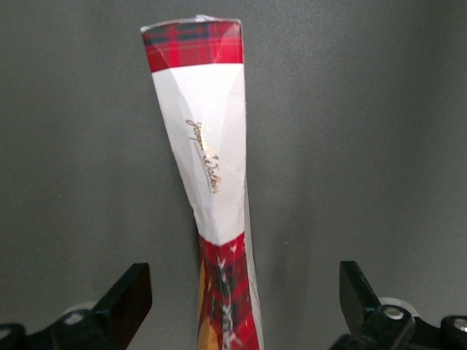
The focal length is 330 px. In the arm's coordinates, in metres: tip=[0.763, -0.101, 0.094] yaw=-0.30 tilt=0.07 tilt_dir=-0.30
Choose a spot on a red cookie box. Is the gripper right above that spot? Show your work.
Red cookie box: at (215, 207)
Going straight down, the gripper lands at: (242, 265)
Error right in the image ≈ -0.011 m
Error up in the image ≈ 0.036 m
Image right, in the arm's axes = (cos(yaw), sin(yaw)) = (cos(-0.30), sin(-0.30)) = (0.955, -0.296)
Image up, in the arm's axes = (-sin(yaw), cos(yaw)) = (0.296, 0.955)
Move = error right · image right + error up · image up = -0.011 · (0.955, -0.296) + 0.036 · (0.296, 0.955) = (0.000, 0.038) m
New position = tip + move = (0.763, -0.101) + (0.000, 0.038) = (0.763, -0.063) m
Distance to move = √(0.000² + 0.038²) = 0.038 m
Lined up (within 0.02 m)? 0.038 ≥ 0.02, so no
